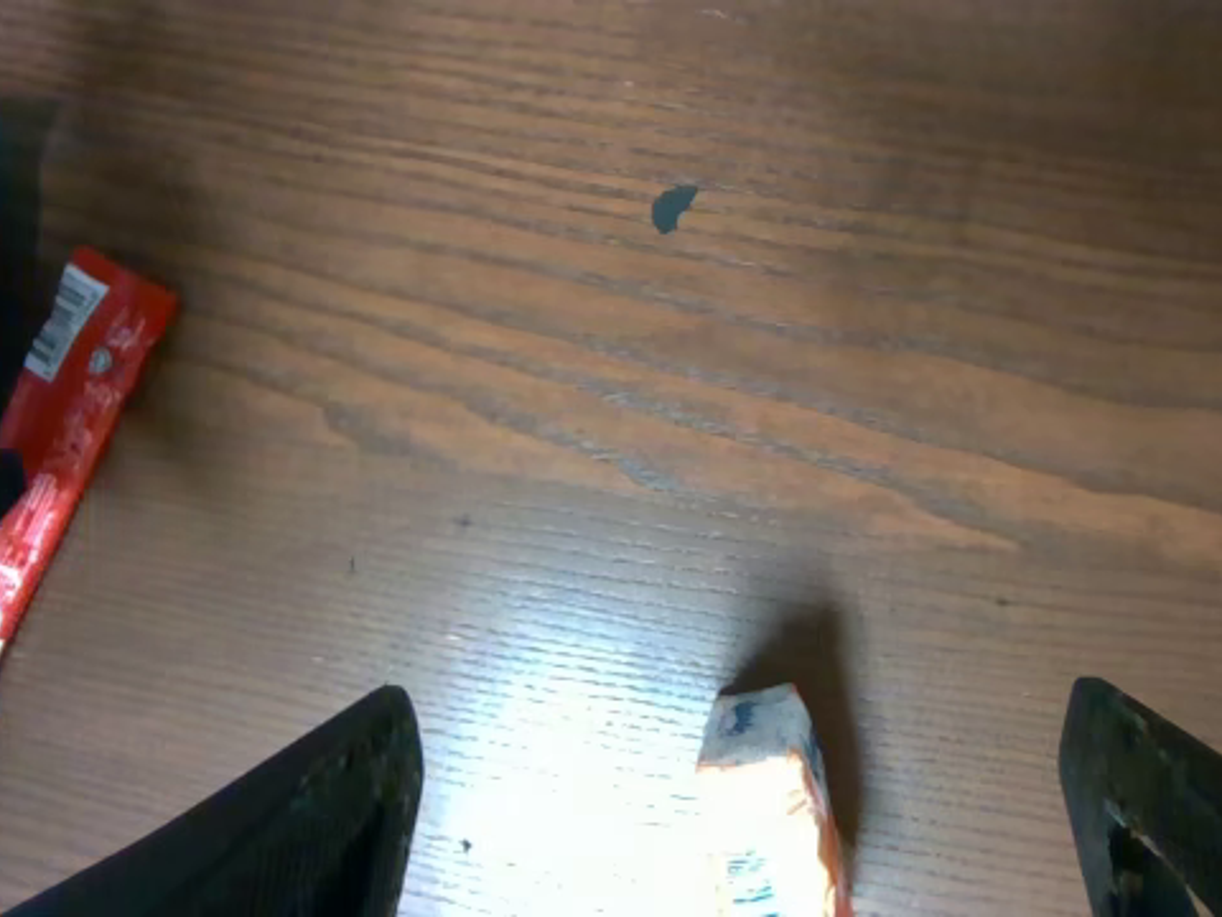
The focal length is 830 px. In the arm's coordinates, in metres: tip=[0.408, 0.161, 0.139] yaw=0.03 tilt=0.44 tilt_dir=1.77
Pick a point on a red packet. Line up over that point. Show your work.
Red packet: pixel (110, 309)
Where the gripper would land: (769, 576)
Error right in the image: about -0.199 m
Error up in the image: about 0.077 m
Image right, in the arm's axes = (cos(yaw), sin(yaw)) = (cos(0.03), sin(0.03)) = (1.000, 0.030)
Image up, in the arm's axes = (-sin(yaw), cos(yaw)) = (-0.030, 1.000)
Move = error right * image right + error up * image up = -0.199 * (1.000, 0.030) + 0.077 * (-0.030, 1.000) = (-0.201, 0.071) m
Target = tip + move = (0.408, 0.161) + (-0.201, 0.071) = (0.207, 0.232) m
Length of the move = sqrt((-0.201)^2 + 0.071^2) = 0.213 m
Already lined up (within 0.02 m)? 0.213 >= 0.02, so no
